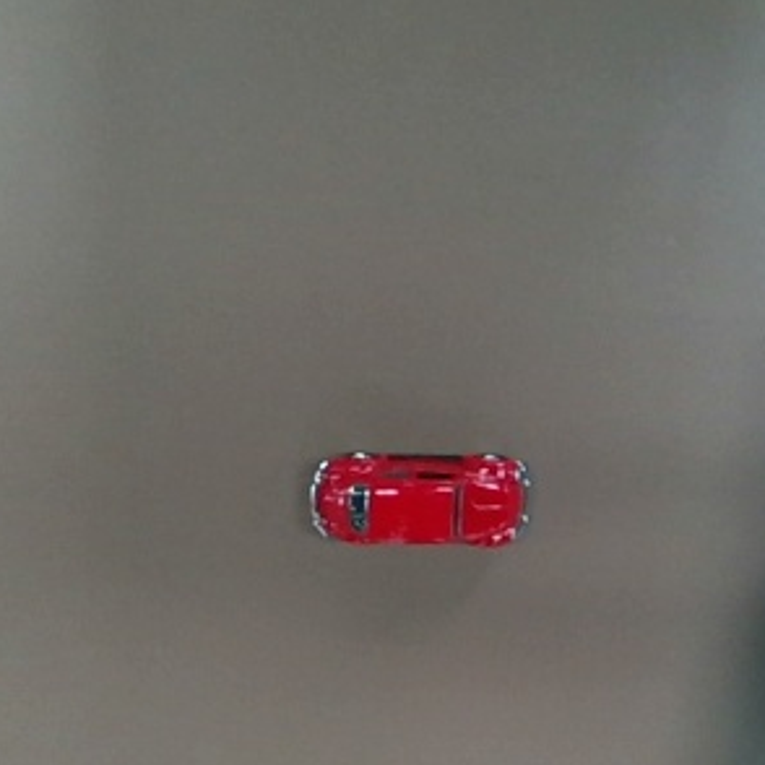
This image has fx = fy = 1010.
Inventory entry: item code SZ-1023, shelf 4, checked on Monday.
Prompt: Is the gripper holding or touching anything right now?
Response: No, nothing is seen being held or touched by a gripper.

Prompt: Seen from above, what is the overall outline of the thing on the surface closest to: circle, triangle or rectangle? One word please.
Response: Rectangle

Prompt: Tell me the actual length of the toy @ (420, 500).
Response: About 11.1cm

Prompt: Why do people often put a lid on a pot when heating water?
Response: A lid traps heat, so the water boils sooner and uses less energy.

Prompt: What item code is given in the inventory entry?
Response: SZ-1023

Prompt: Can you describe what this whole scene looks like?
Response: A small red toy car with silvery bumpers sits on a plain grayish-brown surface, seen from above. The rest of the surface is empty, with soft shading and a darker patch near the right edge.

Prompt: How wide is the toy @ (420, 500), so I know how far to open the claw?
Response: About 4.5cm

